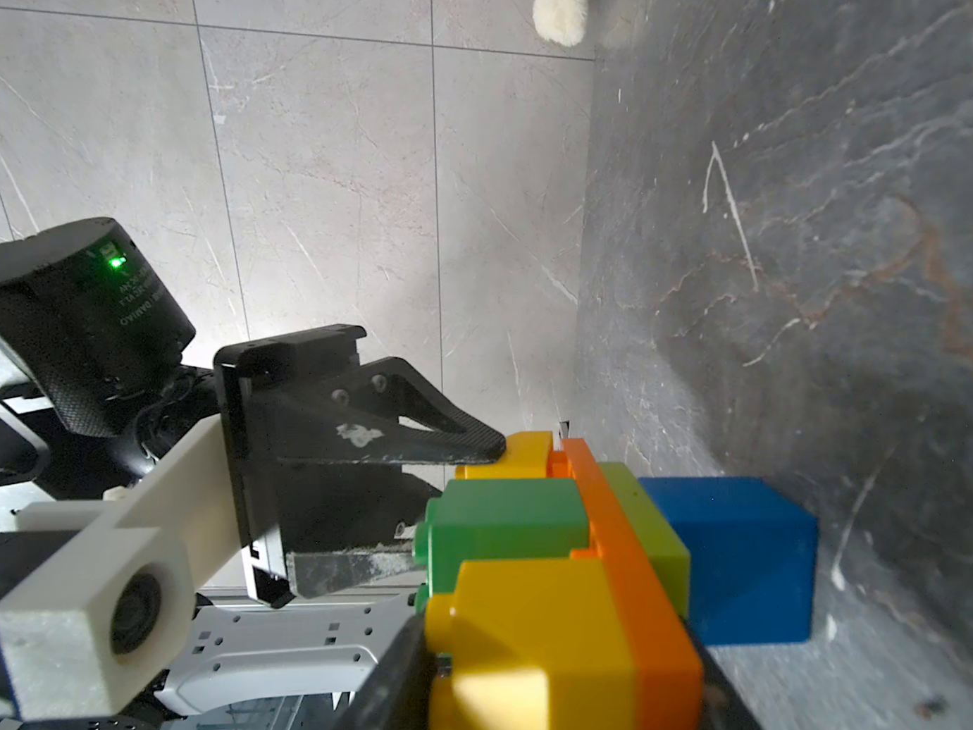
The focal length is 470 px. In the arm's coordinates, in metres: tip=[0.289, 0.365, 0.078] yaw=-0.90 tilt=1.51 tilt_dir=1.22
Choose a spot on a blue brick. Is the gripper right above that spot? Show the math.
Blue brick: pixel (751, 537)
Spot straight below the gripper: (881, 643)
Offset right in the image ≈ -0.014 m
Offset up in the image ≈ 0.023 m
Image right, in the arm's axes = (cos(yaw), sin(yaw)) = (cos(-0.90), sin(-0.90)) = (0.622, -0.783)
Image up, in the arm's axes = (-sin(yaw), cos(yaw)) = (0.783, 0.622)
Move = offset right · image right + offset up · image up = -0.014 · (0.622, -0.783) + 0.023 · (0.783, 0.622) = (0.009, 0.025) m
Target = tip + move = (0.289, 0.365) + (0.009, 0.025) = (0.298, 0.390) m
Distance to move = √(0.009² + 0.025²) = 0.027 m
Lined up (within 0.02 m)? 0.027 ≥ 0.02, so no
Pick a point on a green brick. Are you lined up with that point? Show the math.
Green brick: pixel (666, 552)
Spot straight below the gripper: (881, 643)
Offset right in the image ≈ 0.008 m (measured parallel to the ground, though from here the point appears left of the landing spot)
Offset up in the image ≈ 0.014 m
Image right, in the arm's axes = (cos(yaw), sin(yaw)) = (cos(-0.90), sin(-0.90)) = (0.622, -0.783)
Image up, in the arm's axes = (-sin(yaw), cos(yaw)) = (0.783, 0.622)
Move = offset right · image right + offset up · image up = 0.008 · (0.622, -0.783) + 0.014 · (0.783, 0.622) = (0.016, 0.002) m
Target = tip + move = (0.289, 0.365) + (0.016, 0.002) = (0.305, 0.367) m
Distance to move = √(0.016² + 0.002²) = 0.016 m
Lined up (within 0.02 m)? 0.016 < 0.02, so yes
